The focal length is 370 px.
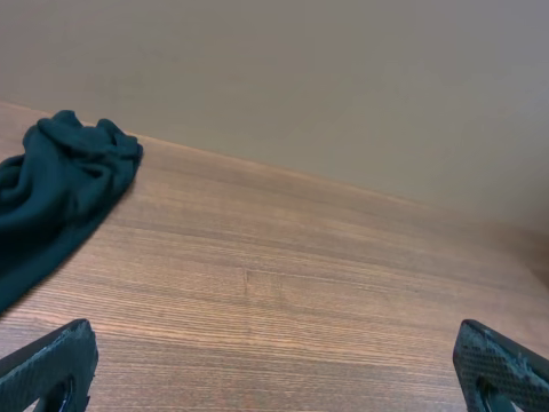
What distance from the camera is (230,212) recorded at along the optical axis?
476 millimetres

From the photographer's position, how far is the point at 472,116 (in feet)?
2.049

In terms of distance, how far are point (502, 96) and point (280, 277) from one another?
1.644 ft

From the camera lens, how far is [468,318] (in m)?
0.444

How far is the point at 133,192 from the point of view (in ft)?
1.464

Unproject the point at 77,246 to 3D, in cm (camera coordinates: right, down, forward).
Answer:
(-18.2, 3.7, 34.2)

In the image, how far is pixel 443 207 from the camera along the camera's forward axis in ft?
2.401

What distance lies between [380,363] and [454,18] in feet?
1.598

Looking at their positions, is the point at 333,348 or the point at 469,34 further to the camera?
the point at 469,34

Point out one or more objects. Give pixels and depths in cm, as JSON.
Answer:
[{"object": "plain beige wall", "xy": [370, 80], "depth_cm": 57.3}]

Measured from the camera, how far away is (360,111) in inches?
23.68

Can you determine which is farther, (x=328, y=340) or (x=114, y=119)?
(x=114, y=119)

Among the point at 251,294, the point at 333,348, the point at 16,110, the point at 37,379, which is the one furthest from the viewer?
the point at 16,110

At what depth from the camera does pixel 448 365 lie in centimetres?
36.4

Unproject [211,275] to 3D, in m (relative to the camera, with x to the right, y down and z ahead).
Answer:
(-0.063, 0.068, 0.368)

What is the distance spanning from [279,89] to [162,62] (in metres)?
0.174

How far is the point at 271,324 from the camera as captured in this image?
338mm

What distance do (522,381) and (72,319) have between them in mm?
295
